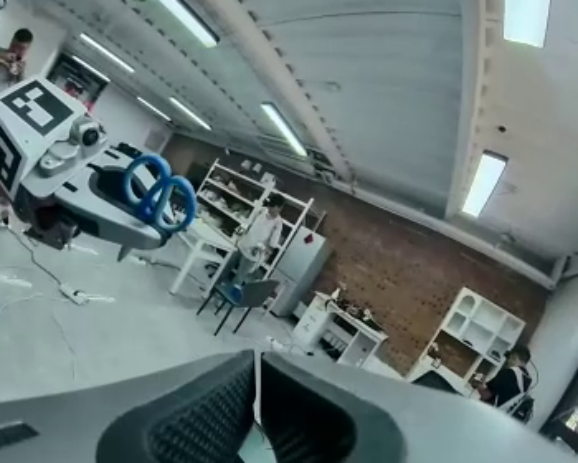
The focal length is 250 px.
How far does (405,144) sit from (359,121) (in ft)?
2.210

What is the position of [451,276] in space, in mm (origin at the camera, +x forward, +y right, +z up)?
(3818, 2710, -755)

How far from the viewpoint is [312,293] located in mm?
4791

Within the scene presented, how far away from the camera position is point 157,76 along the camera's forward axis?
470.9cm

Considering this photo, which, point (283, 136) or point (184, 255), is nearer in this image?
point (184, 255)

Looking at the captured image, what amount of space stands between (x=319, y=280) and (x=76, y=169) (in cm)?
480.8

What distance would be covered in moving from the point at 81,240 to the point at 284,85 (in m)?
3.241

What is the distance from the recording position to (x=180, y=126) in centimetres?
570.0

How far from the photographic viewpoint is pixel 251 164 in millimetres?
5383

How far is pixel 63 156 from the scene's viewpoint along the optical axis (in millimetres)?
156

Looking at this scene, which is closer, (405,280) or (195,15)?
(195,15)

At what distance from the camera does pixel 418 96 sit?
214.8cm

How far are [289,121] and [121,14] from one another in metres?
3.453

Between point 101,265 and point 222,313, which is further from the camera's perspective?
point 222,313

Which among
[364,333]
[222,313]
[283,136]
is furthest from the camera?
[283,136]

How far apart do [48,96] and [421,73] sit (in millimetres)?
2531

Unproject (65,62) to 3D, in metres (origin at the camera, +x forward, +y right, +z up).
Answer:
(3.735, -5.101, 3.984)

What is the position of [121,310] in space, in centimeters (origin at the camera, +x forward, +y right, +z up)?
(192.6, -151.1, -73.4)

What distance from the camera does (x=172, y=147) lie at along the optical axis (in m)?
5.869

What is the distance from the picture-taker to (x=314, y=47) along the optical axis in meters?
2.220

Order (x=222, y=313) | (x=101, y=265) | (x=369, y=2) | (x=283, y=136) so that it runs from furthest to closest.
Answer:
(x=283, y=136) → (x=222, y=313) → (x=101, y=265) → (x=369, y=2)

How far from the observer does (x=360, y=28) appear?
173.8 cm

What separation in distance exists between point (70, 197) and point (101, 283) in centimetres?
257.3
